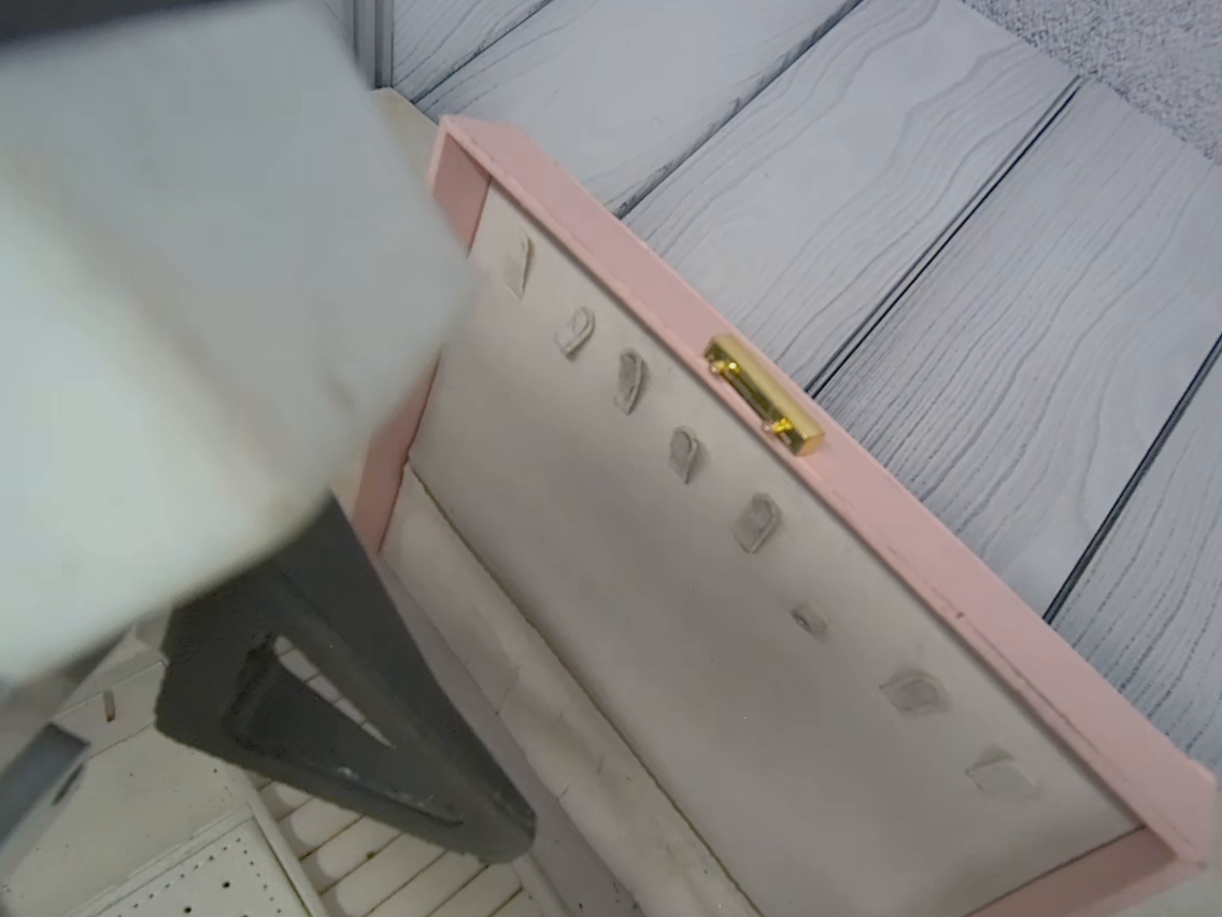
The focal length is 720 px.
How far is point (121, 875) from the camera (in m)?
0.28
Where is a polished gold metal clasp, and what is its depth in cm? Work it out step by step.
Pixel: (732, 362)
Opposite edges: (712, 339), (814, 450)
Size in pixels = sqrt((814 - 712)**2 + (450 - 339)**2) = 151 px
Actual size ~ 3.5 cm
Depth = focal length * actual size / size in pixels = 720 * 3.5 / 151 = 16.7 cm
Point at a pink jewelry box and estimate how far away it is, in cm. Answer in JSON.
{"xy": [861, 778], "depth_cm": 20.1}
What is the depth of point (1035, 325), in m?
0.43
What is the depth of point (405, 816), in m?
0.14
